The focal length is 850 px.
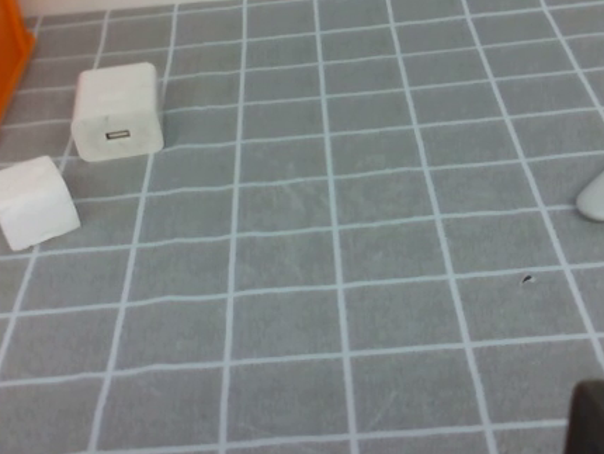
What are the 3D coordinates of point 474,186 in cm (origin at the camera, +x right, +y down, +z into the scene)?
(8.9, -2.1, 44.1)

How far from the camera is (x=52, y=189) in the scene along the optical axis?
0.42 meters

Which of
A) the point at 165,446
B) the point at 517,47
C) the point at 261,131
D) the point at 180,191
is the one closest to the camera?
the point at 165,446

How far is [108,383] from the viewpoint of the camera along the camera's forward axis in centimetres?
35.3

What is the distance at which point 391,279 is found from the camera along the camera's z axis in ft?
1.29

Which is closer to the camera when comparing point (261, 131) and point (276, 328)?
point (276, 328)

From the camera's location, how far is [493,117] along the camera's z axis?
0.49 metres

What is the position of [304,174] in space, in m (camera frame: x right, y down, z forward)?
(0.001, -0.028, 0.460)

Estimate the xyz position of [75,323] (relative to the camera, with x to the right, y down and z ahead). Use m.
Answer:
(-0.102, 0.044, 0.383)

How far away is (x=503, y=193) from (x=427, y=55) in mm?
151

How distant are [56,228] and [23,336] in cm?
7.0

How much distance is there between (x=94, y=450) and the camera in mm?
328

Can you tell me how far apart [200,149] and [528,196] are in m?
0.18

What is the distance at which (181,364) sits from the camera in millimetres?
358

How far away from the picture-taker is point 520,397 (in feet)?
1.10

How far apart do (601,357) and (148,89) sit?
28.5cm

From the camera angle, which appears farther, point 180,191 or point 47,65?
point 47,65

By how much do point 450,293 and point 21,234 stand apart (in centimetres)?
21.1

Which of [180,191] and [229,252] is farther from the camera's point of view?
[180,191]

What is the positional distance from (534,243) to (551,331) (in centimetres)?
5.5

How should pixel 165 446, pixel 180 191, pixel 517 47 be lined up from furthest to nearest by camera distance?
pixel 517 47, pixel 180 191, pixel 165 446

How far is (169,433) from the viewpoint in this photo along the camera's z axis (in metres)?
0.33

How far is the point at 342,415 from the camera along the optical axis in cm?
33.4
